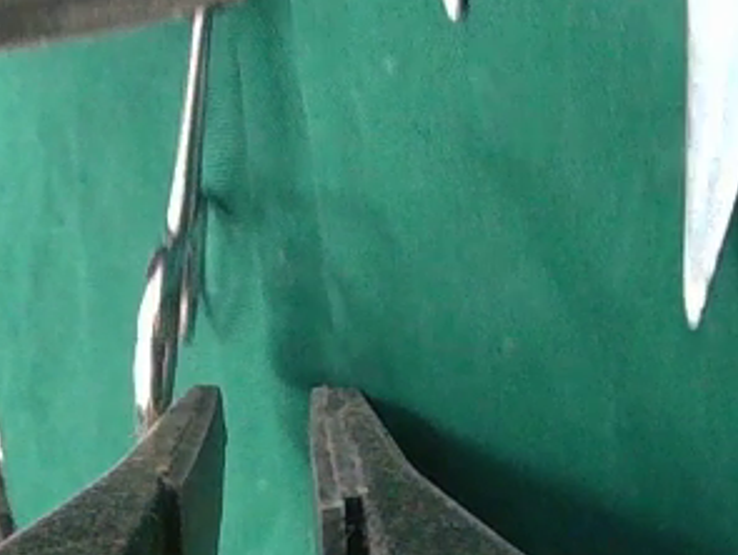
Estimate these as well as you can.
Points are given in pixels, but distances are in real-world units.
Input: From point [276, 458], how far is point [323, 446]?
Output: 1.9 inches.
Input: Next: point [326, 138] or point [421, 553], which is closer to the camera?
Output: Point [421, 553].
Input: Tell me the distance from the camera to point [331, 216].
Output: 5.5 inches.
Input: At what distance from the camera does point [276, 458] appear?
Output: 6.7 inches.
